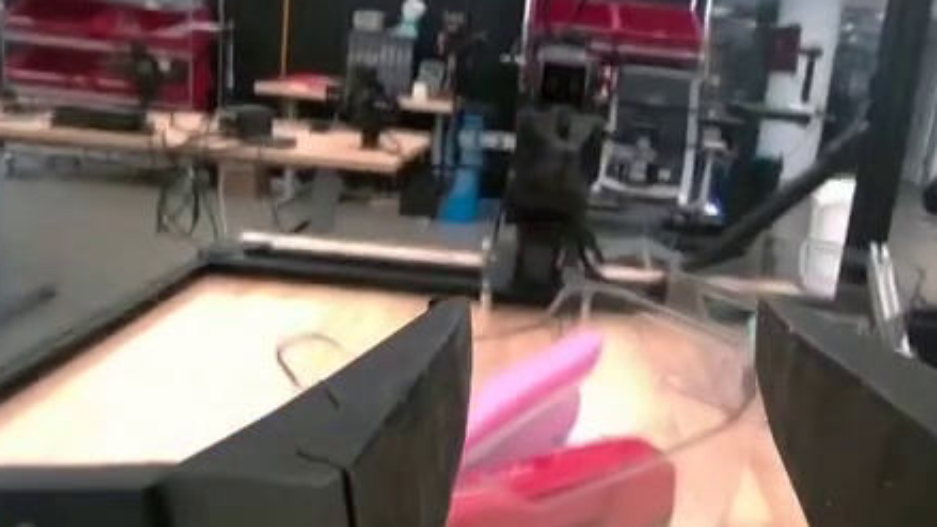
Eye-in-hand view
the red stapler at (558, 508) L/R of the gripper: left
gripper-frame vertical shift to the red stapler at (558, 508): 19.5 centimetres down
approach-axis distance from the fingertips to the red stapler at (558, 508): 17.0 centimetres
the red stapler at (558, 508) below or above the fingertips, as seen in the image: below
